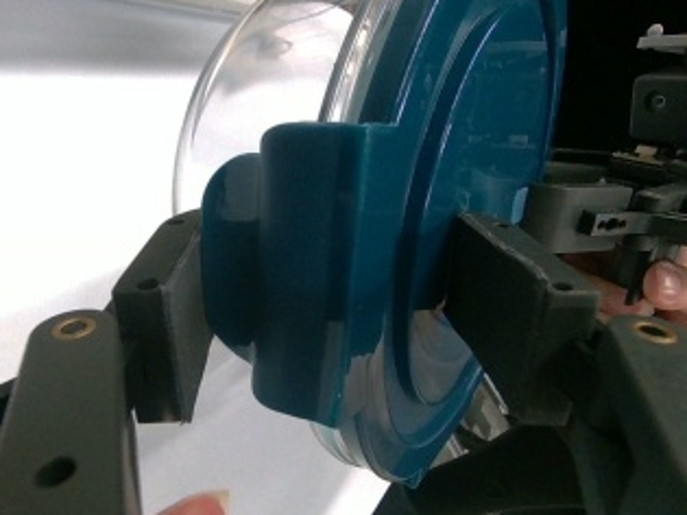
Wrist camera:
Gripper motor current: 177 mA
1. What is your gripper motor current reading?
177 mA
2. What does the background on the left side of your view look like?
A plain, bright white surface
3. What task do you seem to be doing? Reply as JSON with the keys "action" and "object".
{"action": "gripping", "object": "blue lid of a clear container"}
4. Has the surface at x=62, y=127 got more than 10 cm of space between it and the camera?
yes
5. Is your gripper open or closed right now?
It is partly open, with its jaws on either side of a blue plastic part.
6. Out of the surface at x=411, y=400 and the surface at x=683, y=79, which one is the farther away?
the surface at x=683, y=79
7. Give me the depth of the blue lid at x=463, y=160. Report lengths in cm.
~11.6 cm
